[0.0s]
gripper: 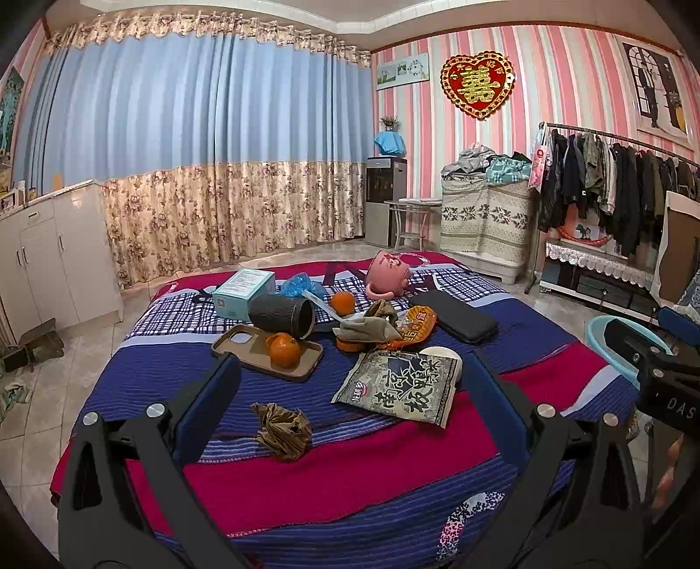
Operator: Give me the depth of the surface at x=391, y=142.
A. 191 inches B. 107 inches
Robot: B. 107 inches
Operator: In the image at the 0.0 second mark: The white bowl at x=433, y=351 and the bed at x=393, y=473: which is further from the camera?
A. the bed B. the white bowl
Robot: B. the white bowl
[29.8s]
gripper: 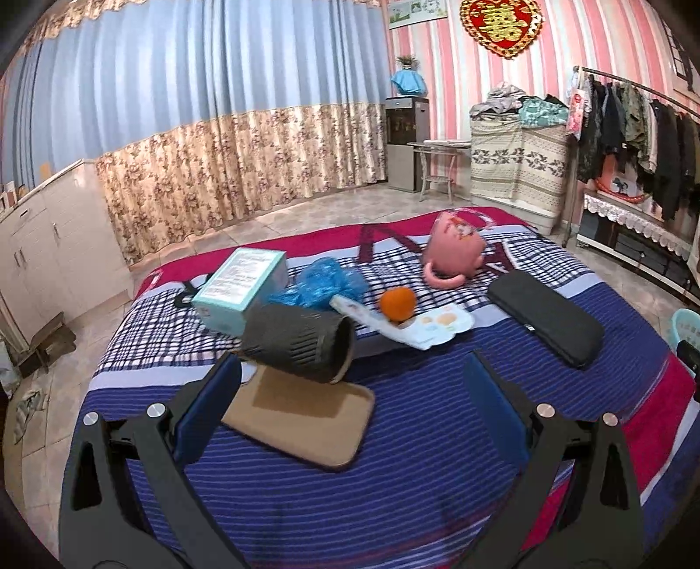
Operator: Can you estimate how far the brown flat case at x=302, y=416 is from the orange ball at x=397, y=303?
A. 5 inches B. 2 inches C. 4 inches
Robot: A. 5 inches
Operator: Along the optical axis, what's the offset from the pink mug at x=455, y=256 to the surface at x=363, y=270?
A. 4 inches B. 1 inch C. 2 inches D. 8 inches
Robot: C. 2 inches
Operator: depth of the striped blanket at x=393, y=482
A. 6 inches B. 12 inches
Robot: A. 6 inches
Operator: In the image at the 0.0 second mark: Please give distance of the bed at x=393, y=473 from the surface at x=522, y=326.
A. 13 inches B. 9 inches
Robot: A. 13 inches
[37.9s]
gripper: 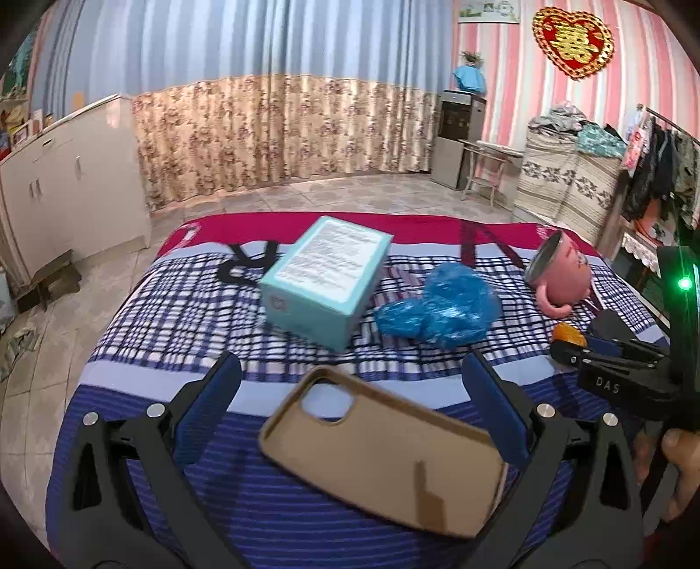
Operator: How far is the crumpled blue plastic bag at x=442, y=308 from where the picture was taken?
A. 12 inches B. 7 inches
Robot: B. 7 inches
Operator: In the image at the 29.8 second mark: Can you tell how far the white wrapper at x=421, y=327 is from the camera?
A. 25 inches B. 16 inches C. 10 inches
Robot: C. 10 inches
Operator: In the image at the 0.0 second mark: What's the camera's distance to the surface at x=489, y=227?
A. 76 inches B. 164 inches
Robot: A. 76 inches
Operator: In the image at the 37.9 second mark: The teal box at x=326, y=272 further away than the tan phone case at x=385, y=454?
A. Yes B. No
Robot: A. Yes
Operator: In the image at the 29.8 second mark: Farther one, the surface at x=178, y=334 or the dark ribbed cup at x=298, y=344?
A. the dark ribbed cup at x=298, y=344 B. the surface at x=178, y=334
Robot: B. the surface at x=178, y=334
